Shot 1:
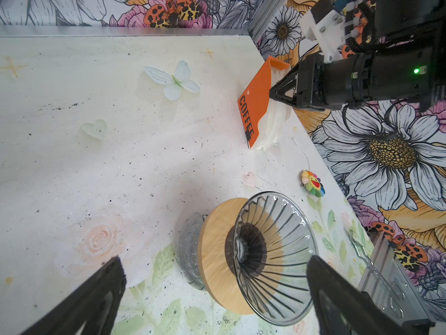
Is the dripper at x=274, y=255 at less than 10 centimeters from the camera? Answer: No
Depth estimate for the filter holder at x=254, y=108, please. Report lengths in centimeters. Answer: 40.5
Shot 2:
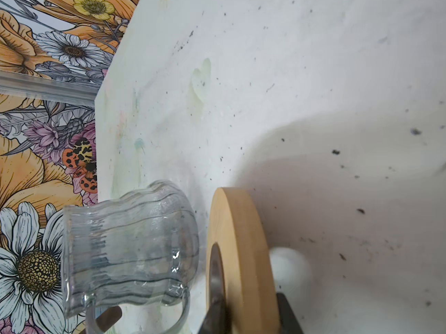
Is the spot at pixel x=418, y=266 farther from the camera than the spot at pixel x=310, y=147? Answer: No
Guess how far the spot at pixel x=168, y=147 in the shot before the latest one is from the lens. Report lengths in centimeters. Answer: 34.2
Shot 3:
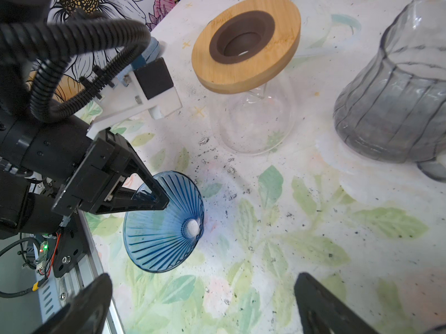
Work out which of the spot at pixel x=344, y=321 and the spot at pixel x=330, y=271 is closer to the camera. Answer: spot at pixel x=344, y=321
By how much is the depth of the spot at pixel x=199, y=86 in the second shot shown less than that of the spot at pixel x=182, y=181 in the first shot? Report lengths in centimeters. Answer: 12.4
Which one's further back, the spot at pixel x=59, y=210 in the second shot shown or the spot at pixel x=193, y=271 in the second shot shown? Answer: spot at pixel x=59, y=210 in the second shot shown
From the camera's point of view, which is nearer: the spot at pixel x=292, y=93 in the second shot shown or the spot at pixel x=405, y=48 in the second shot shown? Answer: spot at pixel x=405, y=48 in the second shot shown
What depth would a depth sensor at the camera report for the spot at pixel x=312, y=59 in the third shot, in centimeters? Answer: 30.1
